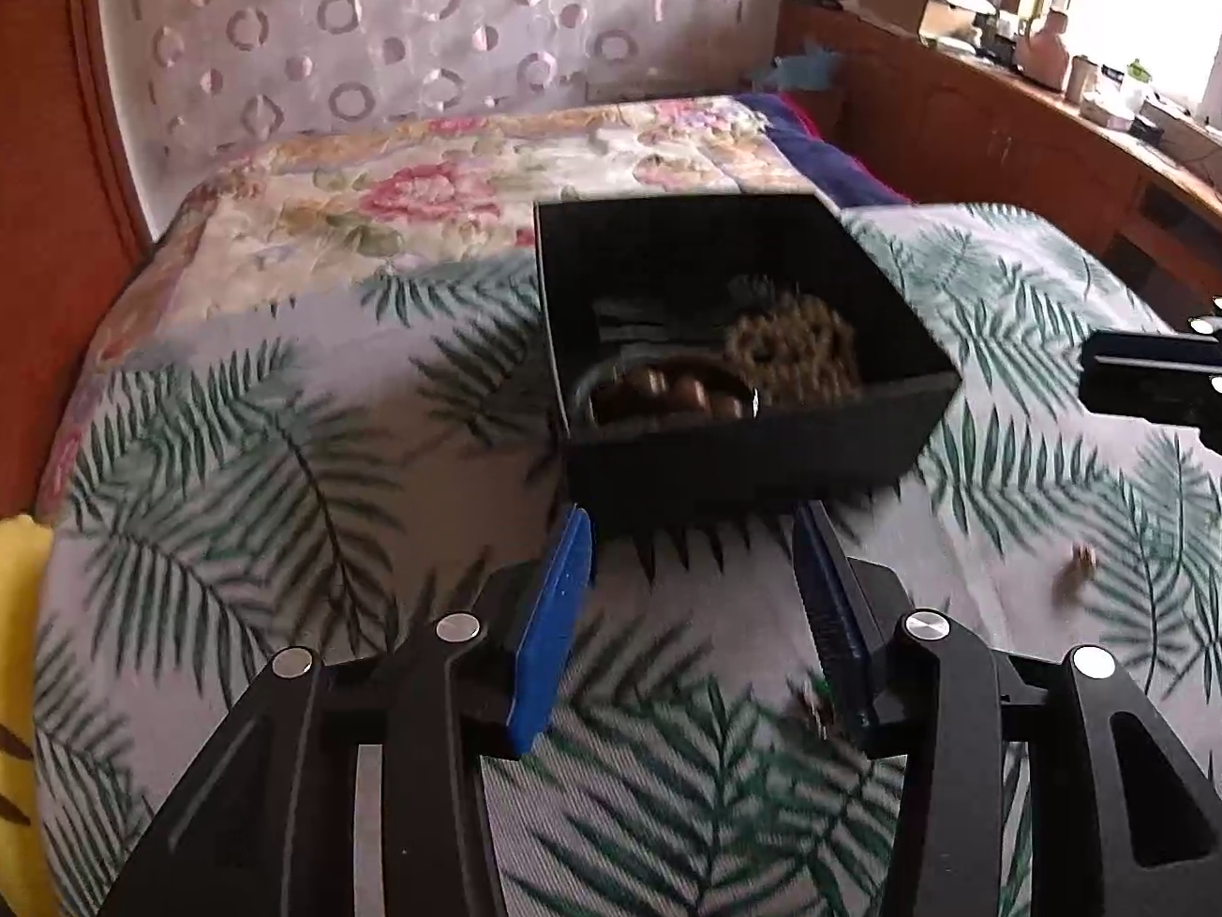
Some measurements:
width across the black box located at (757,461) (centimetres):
14
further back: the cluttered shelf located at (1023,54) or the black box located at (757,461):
cluttered shelf
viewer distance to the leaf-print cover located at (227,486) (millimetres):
171
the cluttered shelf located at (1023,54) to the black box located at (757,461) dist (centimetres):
177
